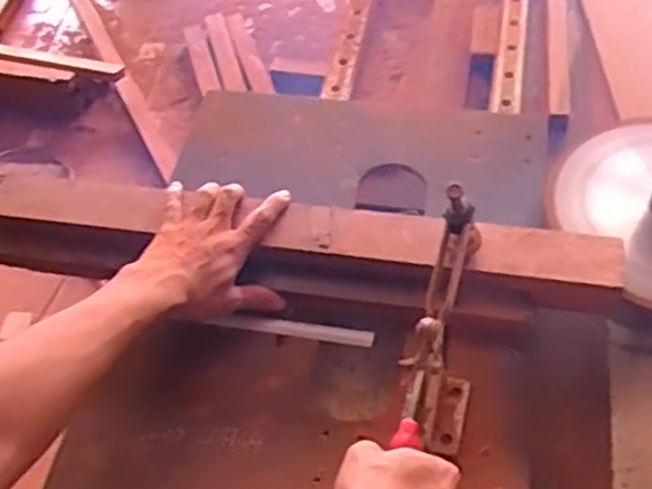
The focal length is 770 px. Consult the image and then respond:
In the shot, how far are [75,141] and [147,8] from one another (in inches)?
19.88

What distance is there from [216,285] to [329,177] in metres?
0.215

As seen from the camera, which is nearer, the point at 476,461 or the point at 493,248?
the point at 476,461

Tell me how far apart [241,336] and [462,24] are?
1.787 ft

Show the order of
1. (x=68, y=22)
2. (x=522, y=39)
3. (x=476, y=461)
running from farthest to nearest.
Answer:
1. (x=68, y=22)
2. (x=522, y=39)
3. (x=476, y=461)

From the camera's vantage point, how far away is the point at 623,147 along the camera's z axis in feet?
2.528

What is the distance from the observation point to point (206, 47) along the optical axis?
7.263 ft

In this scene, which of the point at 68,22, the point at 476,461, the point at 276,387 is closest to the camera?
the point at 476,461

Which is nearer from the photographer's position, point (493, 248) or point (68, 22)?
point (493, 248)

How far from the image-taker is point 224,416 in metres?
0.674

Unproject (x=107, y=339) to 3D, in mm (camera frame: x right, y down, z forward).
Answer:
(-158, 69, 554)

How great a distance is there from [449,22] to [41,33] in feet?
5.191

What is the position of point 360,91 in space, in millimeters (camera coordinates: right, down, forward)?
(44, -193, 968)

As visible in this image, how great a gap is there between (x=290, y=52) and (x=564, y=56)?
4.571 ft

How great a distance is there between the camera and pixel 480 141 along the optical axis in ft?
2.772

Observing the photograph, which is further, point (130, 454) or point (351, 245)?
point (351, 245)

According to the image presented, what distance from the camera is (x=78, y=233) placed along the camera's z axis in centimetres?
74.3

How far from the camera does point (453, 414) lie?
0.652m

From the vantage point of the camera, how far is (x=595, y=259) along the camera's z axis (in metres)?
0.691

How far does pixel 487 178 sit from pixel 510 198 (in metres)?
0.035

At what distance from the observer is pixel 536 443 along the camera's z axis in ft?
2.202

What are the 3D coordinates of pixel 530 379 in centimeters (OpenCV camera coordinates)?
(18.4, 12.2, 69.2)

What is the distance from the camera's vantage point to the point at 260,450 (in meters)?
0.654
